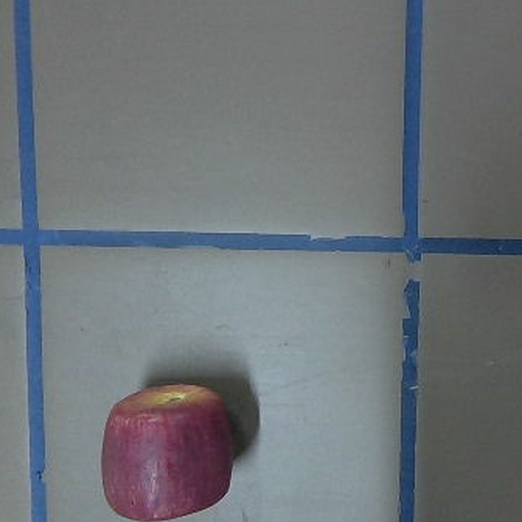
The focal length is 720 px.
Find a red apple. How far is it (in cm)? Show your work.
Location: (168, 435)
Endpoints: (167, 386), (167, 518)
Size in pixels = 518 - 386 = 132 px
Physical size ≈ 8.0 cm
Distance from the camera = focal length × physical size / size in pixels = 720 × 8.0 / 132 = 43.6 cm
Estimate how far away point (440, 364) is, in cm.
45.5
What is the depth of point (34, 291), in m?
0.456
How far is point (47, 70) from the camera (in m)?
0.440
